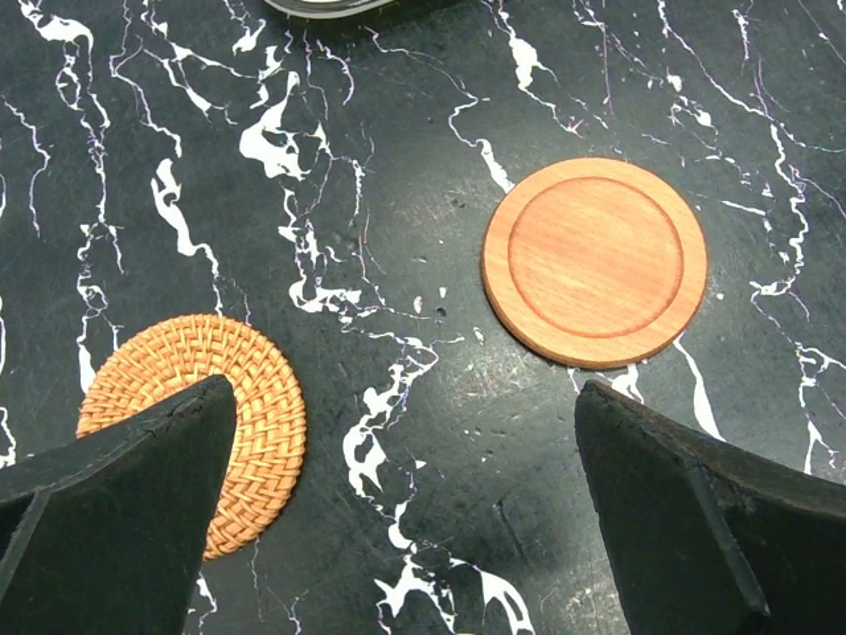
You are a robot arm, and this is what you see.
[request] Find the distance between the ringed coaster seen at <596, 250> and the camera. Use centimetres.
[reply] ~23.2 cm
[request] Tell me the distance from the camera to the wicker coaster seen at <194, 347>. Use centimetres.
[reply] ~23.8 cm
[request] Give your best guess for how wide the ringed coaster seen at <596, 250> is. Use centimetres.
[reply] ~8.9 cm
